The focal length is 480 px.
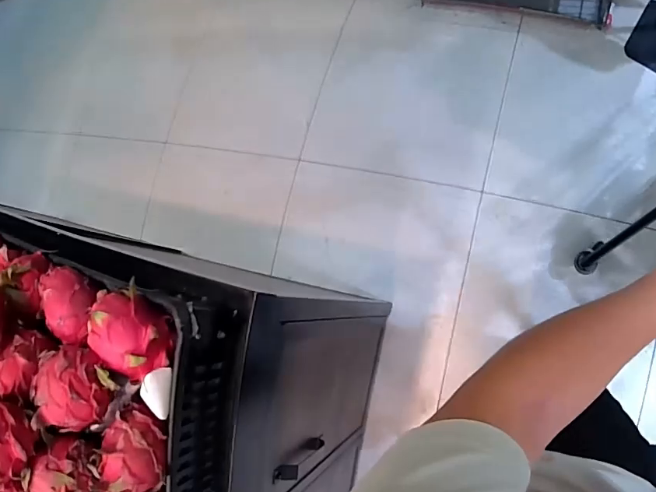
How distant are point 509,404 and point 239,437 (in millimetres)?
448

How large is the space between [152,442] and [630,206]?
48.90 inches

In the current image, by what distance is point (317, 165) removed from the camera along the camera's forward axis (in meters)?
1.426

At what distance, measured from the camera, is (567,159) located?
3.925 ft

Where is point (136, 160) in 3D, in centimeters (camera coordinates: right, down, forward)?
(-74.7, -31.7, 169.6)

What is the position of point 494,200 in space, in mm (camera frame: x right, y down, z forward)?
(453, -129, 1253)

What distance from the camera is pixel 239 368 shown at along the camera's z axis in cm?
59.8

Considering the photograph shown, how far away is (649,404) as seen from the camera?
3.290ft

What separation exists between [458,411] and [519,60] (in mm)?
1262

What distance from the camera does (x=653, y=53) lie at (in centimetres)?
114.9

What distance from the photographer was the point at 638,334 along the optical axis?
0.331 meters

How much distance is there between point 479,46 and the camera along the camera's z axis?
130.0 cm

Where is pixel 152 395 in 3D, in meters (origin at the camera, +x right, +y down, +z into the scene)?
(-0.207, 0.156, 0.494)

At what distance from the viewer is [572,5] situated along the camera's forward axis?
1.191 metres

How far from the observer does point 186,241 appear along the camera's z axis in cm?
151.0
